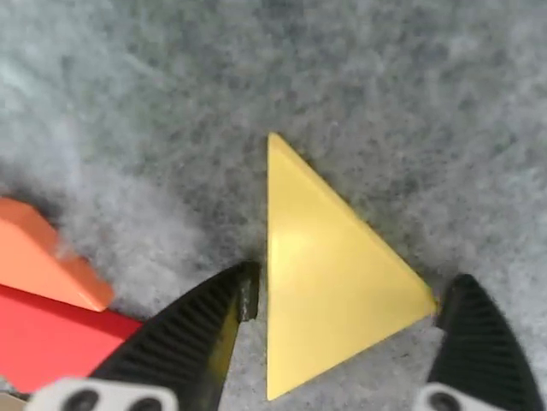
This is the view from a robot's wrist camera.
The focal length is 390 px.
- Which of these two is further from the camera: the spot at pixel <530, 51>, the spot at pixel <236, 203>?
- the spot at pixel <236, 203>
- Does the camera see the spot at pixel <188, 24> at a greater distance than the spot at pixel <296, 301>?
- no
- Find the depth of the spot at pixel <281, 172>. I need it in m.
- 0.096 m
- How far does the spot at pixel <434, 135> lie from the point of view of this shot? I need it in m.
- 0.095 m
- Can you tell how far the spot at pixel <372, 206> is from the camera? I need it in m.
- 0.106 m
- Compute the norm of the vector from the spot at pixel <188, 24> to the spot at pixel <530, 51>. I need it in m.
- 0.073 m
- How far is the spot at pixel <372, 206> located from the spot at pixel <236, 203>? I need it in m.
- 0.037 m
